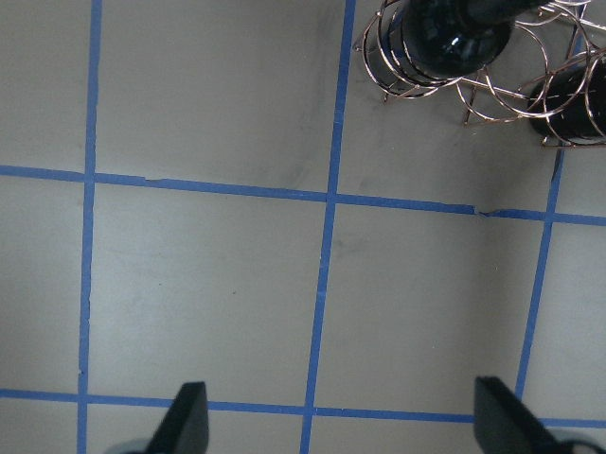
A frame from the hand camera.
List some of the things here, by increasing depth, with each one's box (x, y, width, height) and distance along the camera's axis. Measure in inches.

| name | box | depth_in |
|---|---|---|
| dark wine bottle | [369, 0, 179, 83] | 11.0 |
| dark wine bottle | [531, 61, 75, 79] | 14.8 |

